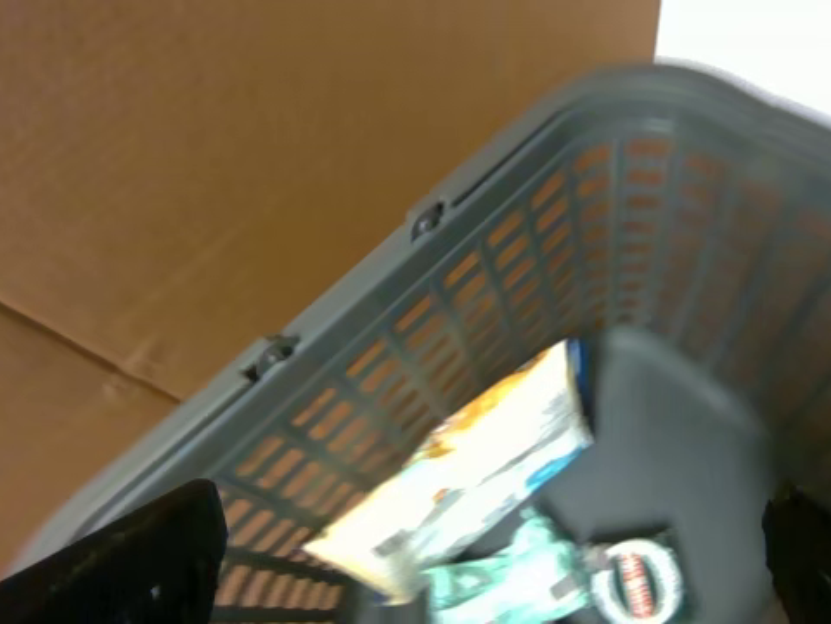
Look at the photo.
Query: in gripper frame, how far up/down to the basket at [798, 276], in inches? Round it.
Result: down: 2
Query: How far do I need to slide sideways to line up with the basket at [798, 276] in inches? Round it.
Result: right: 7
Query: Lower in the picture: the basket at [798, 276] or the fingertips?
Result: the fingertips
